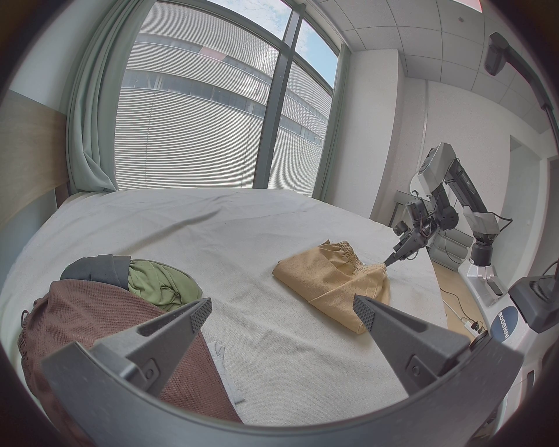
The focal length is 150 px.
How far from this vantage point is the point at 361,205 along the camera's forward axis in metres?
1.91

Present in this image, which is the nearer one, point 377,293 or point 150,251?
point 377,293

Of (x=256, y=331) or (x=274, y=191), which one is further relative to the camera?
(x=274, y=191)

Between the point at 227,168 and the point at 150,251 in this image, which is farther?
the point at 227,168

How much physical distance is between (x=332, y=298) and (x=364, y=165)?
6.886ft

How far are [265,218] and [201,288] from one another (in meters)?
0.45

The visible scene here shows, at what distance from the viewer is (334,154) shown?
1979mm

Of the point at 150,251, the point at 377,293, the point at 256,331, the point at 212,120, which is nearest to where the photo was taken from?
the point at 256,331

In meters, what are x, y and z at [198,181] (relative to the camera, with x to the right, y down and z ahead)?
(-0.658, -0.347, 1.121)

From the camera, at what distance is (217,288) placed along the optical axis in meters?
0.26

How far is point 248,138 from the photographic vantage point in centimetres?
132.1

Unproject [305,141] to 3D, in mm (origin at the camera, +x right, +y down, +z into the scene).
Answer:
(340, -1058, 1769)

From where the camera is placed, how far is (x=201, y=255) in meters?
0.33

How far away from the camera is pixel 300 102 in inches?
58.16

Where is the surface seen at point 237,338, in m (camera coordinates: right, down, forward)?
(-0.062, 0.167, 0.183)

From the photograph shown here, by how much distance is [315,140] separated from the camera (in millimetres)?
1873

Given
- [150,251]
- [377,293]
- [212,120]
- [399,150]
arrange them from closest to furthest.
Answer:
[377,293]
[150,251]
[212,120]
[399,150]

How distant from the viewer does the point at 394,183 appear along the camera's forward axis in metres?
1.99

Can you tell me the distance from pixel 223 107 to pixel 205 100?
0.553 feet

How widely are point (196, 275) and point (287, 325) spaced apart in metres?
0.20

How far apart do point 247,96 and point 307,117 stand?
838 mm

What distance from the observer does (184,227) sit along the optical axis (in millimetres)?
434

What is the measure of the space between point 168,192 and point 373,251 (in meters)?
1.14
